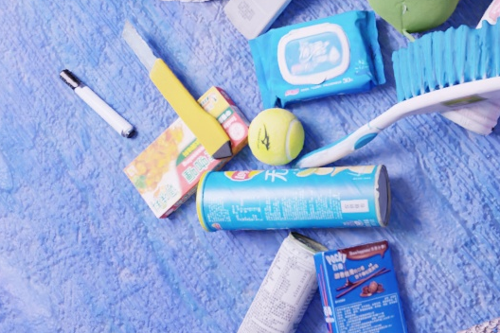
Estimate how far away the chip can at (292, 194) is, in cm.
98.1
